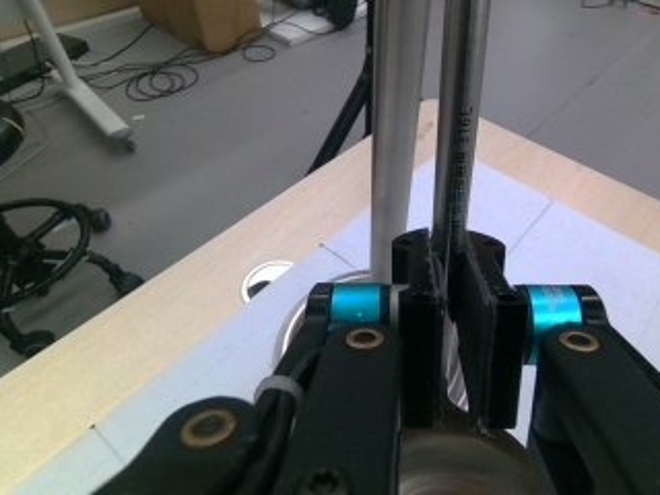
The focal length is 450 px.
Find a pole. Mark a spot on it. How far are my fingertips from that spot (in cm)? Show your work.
Where the fingertips would meet: at (441, 273), depth ≈ 11.2 cm
Pole: at (397, 124), depth ≈ 16.8 cm
Forward = object depth - fingertip depth = 16.8 - 11.2 = 5.6 cm
Right of the fingertips ≈ -1.1 cm
Down from the fingertips ≈ -5.2 cm
Total distance = √(forward² + right² + down²) = √(5.6² + (-1.1)² + (-5.2)²) = 7.7 cm
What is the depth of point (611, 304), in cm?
36.8
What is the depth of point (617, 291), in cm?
37.6
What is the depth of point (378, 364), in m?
0.064
